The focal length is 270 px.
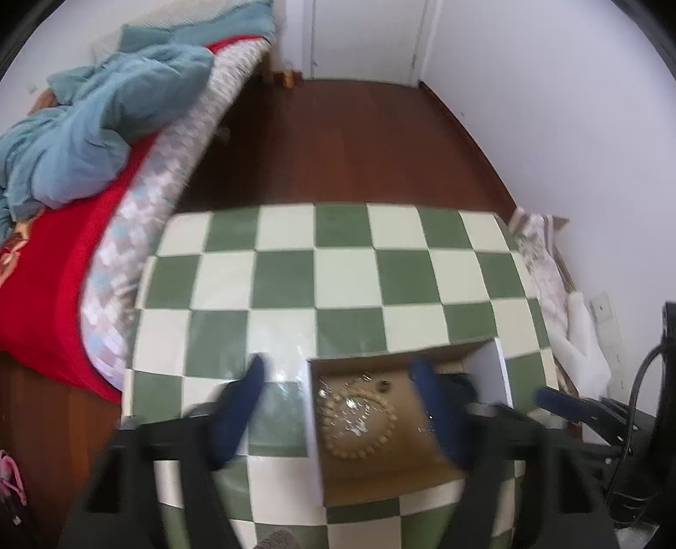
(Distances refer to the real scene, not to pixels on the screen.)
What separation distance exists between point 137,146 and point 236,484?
23.87 inches

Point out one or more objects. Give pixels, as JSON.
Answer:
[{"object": "wooden bead bracelet", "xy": [358, 420]}]

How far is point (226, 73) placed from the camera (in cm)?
69.7

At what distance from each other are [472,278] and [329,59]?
6.835 ft

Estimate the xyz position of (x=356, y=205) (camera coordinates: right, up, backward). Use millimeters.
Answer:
(26, 99, -374)

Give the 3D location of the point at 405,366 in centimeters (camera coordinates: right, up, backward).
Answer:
(6.9, -9.4, -25.3)

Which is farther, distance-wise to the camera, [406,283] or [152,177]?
[152,177]

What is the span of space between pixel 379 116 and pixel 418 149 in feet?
1.233

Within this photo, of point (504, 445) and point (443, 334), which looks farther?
point (443, 334)

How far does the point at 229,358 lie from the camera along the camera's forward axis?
0.846ft

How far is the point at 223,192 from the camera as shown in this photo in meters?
0.988

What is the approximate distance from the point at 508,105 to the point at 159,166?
137.4cm

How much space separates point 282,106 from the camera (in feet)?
4.621

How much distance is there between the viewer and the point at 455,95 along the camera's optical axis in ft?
4.286

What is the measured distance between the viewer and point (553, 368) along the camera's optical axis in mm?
267

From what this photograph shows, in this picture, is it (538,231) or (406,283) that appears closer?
(406,283)

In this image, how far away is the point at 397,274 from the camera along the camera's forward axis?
1.060 feet

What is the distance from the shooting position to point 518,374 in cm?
26.4
